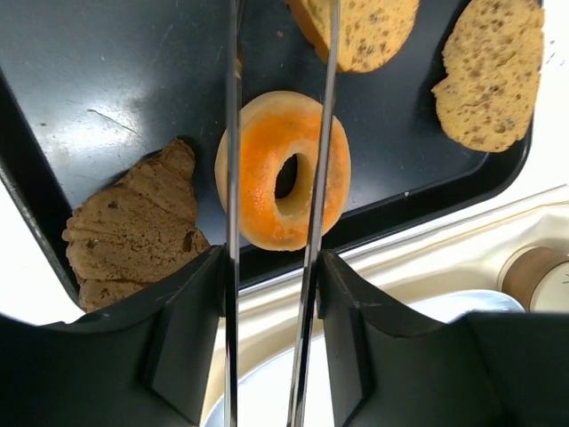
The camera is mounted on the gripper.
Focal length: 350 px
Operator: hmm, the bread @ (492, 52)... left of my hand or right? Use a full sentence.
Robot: To center on the bread @ (492, 52), the arm must translate right.
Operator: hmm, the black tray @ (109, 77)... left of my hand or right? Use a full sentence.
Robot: To center on the black tray @ (109, 77), the arm must translate left.
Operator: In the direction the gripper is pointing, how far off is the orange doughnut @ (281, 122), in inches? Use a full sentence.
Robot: Measured along the approach axis, the fingertips are short of the orange doughnut @ (281, 122) by 3.1 inches.
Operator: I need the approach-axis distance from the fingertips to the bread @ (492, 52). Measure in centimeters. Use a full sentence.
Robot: The axial distance from the jaws to the bread @ (492, 52) is 14.8 centimeters.
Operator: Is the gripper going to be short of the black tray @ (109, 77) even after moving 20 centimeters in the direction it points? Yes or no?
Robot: No.
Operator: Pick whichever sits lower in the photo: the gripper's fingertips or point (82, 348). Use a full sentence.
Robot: Point (82, 348) is lower in the photo.
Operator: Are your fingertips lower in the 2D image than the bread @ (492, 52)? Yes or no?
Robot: Yes.
